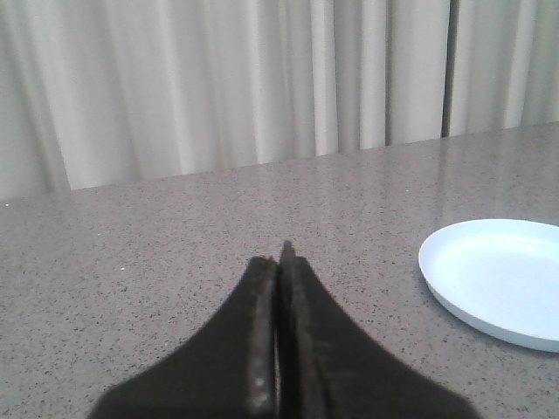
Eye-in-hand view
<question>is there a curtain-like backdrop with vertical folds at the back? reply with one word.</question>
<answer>yes</answer>
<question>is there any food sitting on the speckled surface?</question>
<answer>no, there isn't</answer>
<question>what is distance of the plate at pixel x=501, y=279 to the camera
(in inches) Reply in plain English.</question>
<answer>Roughly 15.6 inches.</answer>
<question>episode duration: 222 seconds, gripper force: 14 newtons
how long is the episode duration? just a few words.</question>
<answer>222 seconds</answer>
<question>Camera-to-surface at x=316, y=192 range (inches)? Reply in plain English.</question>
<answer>Around 24.5 inches.</answer>
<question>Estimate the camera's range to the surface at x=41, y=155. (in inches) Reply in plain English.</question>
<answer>27.7 inches.</answer>
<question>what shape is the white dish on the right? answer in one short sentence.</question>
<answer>it looks round.</answer>
